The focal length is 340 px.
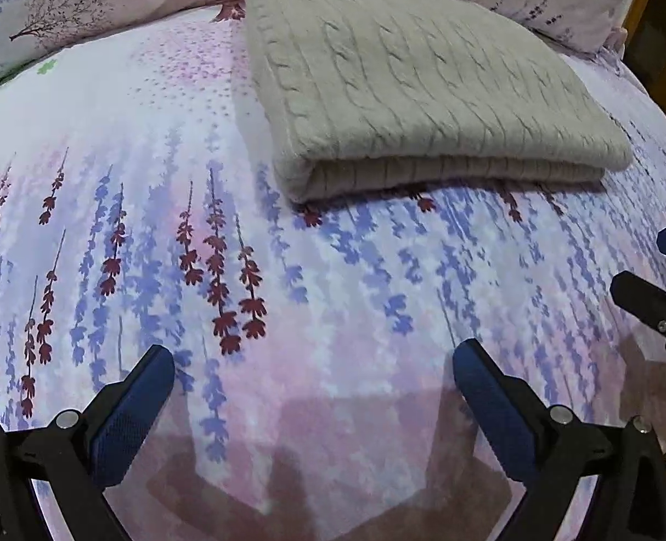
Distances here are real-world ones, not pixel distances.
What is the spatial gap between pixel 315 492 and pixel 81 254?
0.14m

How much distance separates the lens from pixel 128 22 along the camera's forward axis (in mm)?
230

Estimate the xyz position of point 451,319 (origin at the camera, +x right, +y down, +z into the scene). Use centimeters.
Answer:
(4.6, 1.9, 12.5)

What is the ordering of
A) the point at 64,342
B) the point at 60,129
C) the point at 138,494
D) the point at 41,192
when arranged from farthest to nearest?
the point at 60,129
the point at 41,192
the point at 64,342
the point at 138,494

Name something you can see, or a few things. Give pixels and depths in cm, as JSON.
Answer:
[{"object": "sweater", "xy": [421, 84], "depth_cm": 13.6}]

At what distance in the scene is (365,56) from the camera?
133 mm

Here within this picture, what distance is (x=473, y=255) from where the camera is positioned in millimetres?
139

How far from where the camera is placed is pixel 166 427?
0.10 m

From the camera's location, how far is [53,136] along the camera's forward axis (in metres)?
0.16

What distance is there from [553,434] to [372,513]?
0.06m

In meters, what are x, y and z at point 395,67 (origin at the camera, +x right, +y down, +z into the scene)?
(0.030, -0.093, 0.135)

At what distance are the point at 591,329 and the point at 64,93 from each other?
388 mm

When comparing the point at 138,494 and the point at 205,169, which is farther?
the point at 205,169

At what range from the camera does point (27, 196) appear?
5.30 inches

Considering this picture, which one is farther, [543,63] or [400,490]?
[543,63]

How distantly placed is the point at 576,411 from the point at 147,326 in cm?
18.2

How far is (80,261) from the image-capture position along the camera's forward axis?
0.399 feet

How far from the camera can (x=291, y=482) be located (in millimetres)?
94
